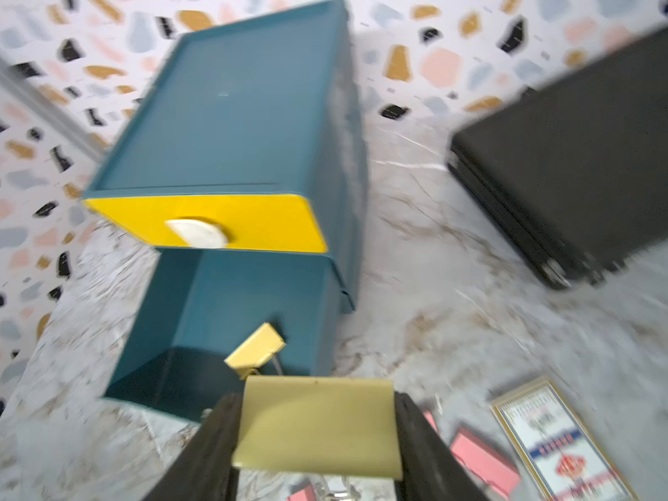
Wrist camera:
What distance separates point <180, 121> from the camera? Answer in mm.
Point <180, 121> sits about 222 millimetres away.
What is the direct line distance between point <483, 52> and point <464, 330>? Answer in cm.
About 36.2 centimetres, straight-line.
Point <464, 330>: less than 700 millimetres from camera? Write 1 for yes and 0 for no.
1
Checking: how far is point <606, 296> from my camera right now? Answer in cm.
Maybe 31.0 centimetres.
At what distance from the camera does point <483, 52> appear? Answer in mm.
The camera is 411 millimetres from point <483, 52>.
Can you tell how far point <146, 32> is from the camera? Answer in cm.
It's roughly 39.9 centimetres from the lens.
